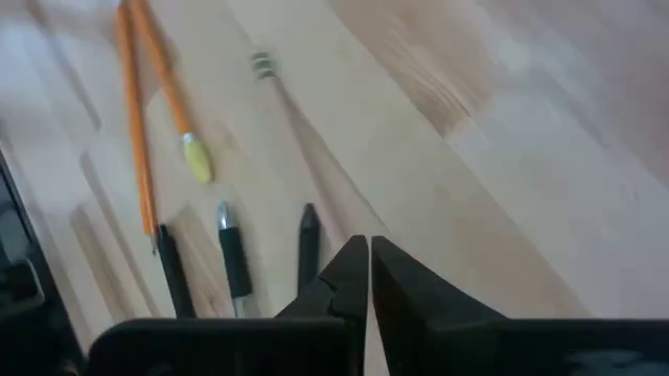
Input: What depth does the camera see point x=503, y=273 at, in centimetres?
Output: 13.3 cm
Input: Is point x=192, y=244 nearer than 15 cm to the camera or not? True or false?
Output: false
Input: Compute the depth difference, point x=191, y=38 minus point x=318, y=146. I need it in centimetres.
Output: 3.7 cm
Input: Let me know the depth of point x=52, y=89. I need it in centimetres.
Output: 28.0 cm
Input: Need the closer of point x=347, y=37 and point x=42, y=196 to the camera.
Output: point x=347, y=37
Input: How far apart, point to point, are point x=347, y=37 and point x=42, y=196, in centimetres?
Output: 30.3 cm
